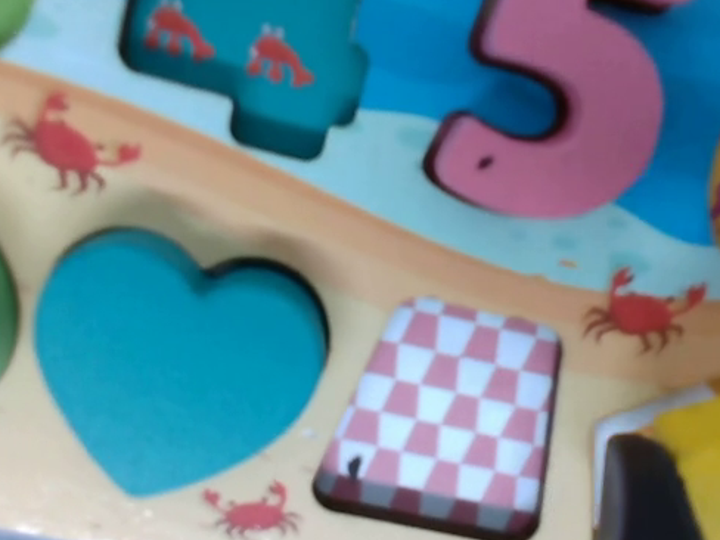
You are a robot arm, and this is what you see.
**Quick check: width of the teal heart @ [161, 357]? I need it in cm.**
approximately 2.8 cm

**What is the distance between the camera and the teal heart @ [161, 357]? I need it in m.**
approximately 0.095 m

